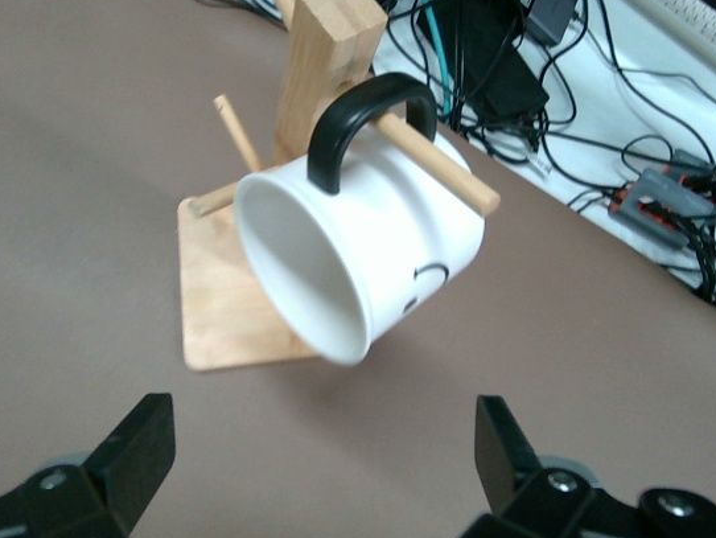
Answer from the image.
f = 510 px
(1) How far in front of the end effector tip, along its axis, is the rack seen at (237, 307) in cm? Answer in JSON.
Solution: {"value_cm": 29.6}
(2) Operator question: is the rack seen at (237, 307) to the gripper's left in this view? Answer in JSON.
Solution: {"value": true}
